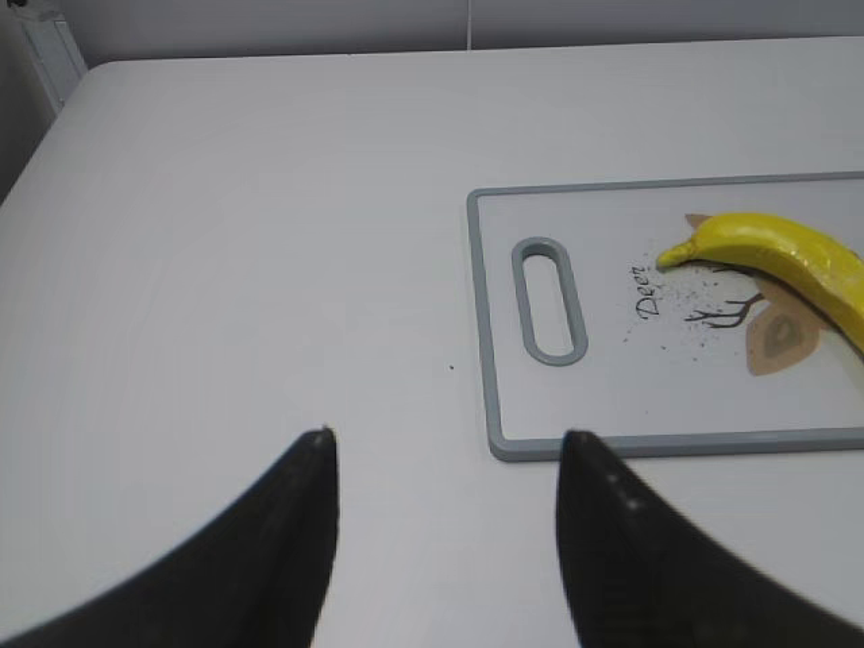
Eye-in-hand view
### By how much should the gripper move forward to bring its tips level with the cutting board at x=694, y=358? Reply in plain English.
Moving straight along its axis, the tool tip reaches the level of the cutting board after 27.0cm.

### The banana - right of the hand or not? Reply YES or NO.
YES

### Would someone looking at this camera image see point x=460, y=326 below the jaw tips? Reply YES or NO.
NO.

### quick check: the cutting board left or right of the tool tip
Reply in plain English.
With respect to the fingers, the cutting board is located on the right.

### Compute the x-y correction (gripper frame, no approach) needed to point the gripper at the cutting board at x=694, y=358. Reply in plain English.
Aligning the claw with the cutting board at x=694, y=358 in the end effector's frame takes 15.5cm right and 10.1cm down.

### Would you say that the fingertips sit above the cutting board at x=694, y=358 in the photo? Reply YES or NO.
NO.

